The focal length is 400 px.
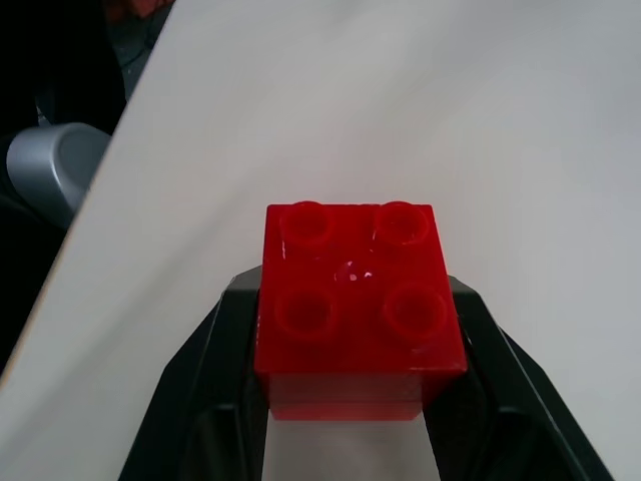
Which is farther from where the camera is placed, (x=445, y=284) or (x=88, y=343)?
(x=88, y=343)

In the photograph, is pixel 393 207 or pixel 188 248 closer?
pixel 393 207

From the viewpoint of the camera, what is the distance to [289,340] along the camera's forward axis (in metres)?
0.062

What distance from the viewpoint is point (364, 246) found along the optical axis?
7.2 cm

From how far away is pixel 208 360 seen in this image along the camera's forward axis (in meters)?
0.061

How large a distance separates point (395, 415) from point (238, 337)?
0.036m

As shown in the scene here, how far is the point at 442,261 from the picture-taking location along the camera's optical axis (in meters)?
0.071

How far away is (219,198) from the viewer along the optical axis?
5.53 inches

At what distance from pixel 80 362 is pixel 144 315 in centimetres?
2.0

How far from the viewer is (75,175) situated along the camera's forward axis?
0.296 m

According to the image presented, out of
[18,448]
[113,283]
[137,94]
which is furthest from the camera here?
[137,94]

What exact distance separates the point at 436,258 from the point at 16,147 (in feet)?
1.086

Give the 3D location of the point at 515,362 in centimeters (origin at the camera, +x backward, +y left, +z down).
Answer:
(-6.1, -3.1, 1.9)

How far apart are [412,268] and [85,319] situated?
0.325 feet

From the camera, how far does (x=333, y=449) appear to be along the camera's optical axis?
0.213 feet

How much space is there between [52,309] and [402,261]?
108 millimetres

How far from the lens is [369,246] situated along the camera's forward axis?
2.84 inches

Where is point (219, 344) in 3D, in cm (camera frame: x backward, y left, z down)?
(-6.3, 1.5, 1.7)

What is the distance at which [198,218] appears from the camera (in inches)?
5.35

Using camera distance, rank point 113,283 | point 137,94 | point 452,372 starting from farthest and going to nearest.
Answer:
point 137,94, point 113,283, point 452,372

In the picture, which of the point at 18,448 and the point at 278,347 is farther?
the point at 18,448

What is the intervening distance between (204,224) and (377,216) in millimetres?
78

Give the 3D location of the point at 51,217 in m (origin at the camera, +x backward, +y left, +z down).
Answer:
(-0.290, 0.195, -0.016)
